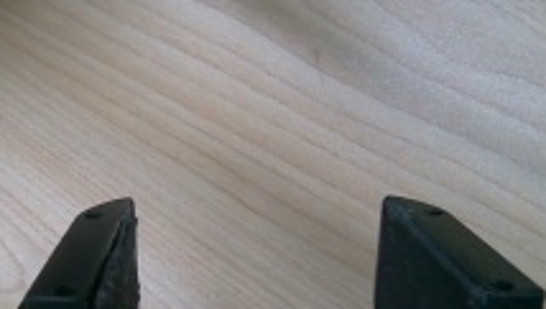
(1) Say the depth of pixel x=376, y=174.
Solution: Estimated at 0.163 m.
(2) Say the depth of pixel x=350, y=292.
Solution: Estimated at 0.159 m.
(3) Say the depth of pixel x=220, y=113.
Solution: Estimated at 0.163 m.
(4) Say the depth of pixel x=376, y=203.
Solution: Estimated at 0.162 m.
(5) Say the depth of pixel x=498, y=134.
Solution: Estimated at 0.165 m.
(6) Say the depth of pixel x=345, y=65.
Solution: Estimated at 0.166 m.
